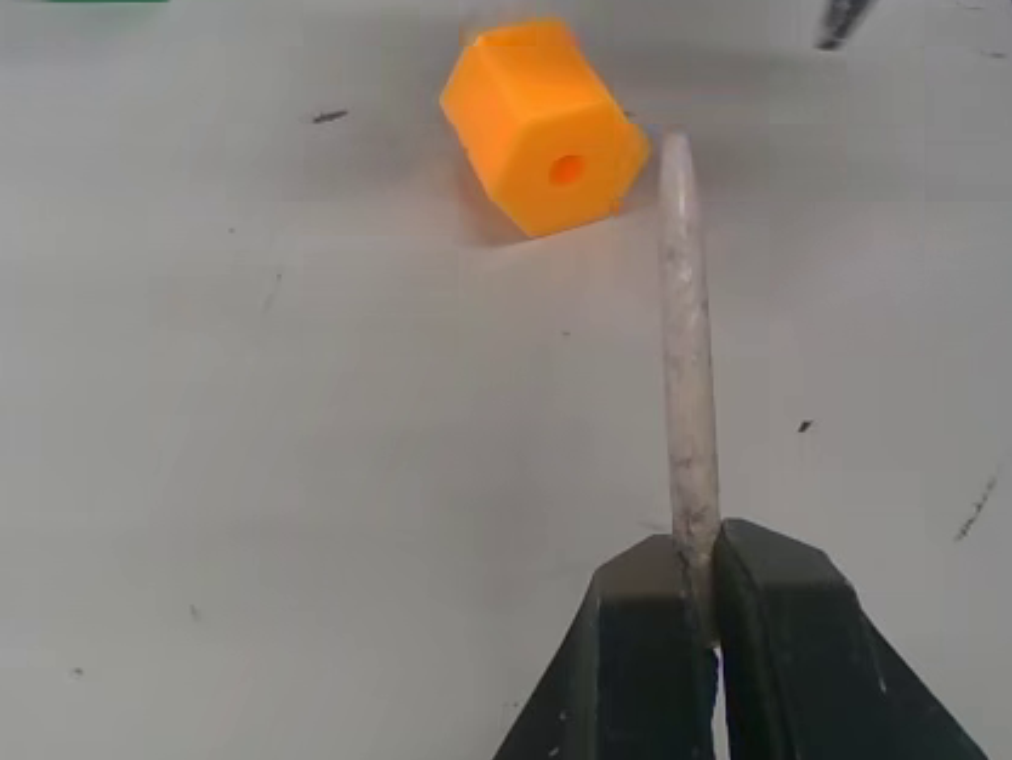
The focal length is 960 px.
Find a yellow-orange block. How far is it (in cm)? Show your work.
Pixel: (552, 146)
Endpoints: (477, 39), (601, 216)
Size in pixels = √((601 − 477)² + (216 − 39)²) = 216 px
Physical size ≈ 3.8 cm
Depth = focal length × physical size ÷ size in pixels = 960 × 3.8 ÷ 216 = 16.9 cm
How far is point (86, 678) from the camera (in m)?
0.14
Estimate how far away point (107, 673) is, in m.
0.14
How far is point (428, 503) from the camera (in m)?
0.16
